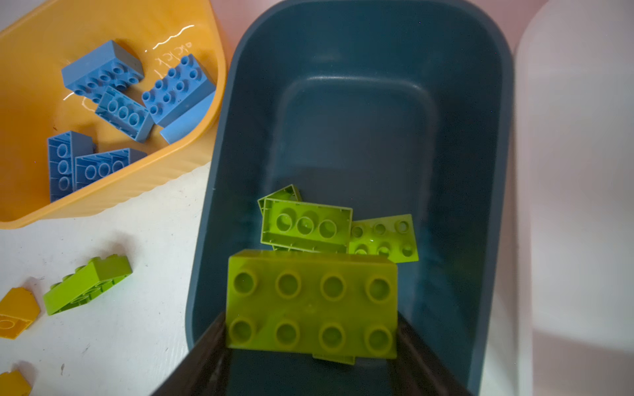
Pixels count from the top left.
Does pointing the jaws straight at the large green lego near <310, 301> require an upward or a downward shift in the gripper camera image?
Answer: Move the hand up.
